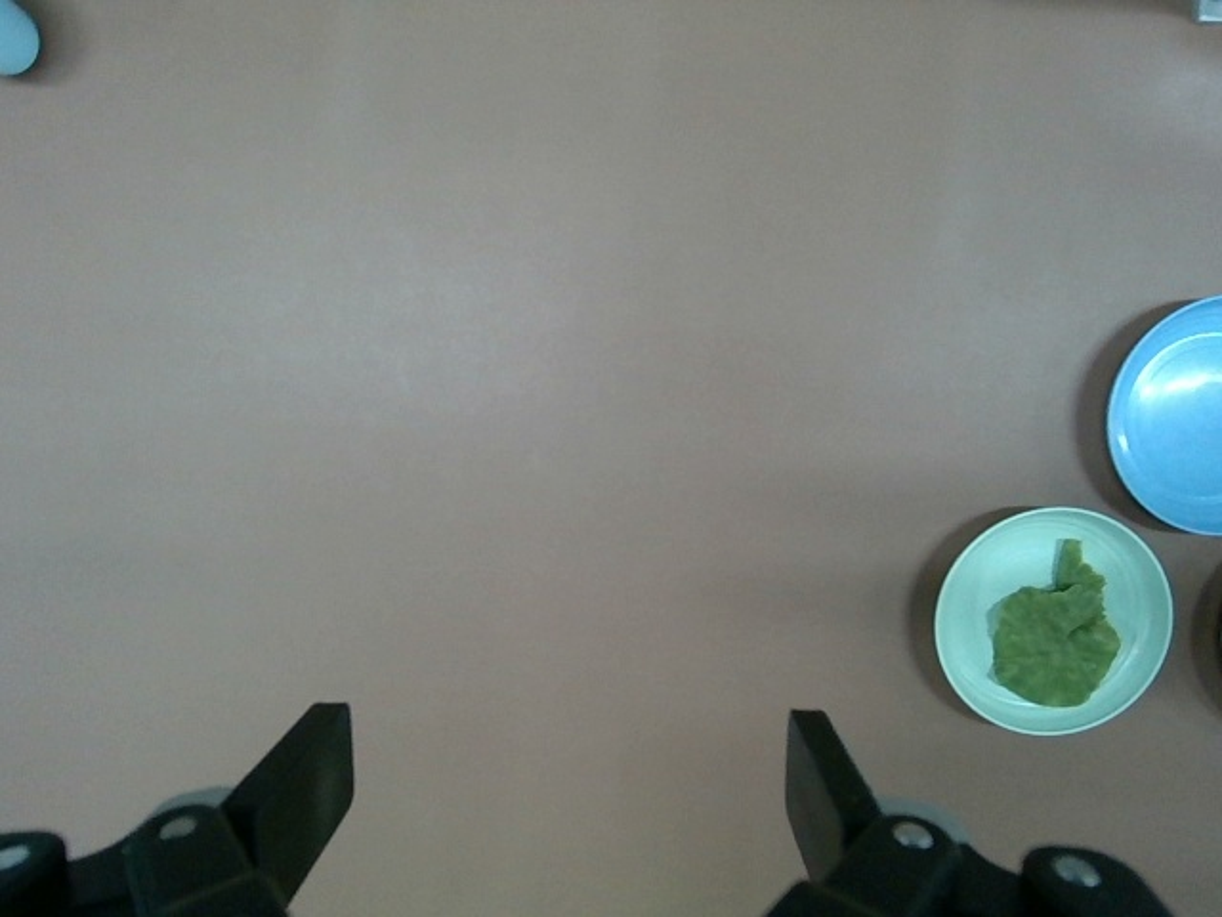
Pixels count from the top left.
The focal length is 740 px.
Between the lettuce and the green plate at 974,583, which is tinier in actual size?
lettuce
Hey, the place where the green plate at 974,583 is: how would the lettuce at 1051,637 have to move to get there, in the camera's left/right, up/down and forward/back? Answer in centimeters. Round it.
left by 6; up by 4; forward by 1
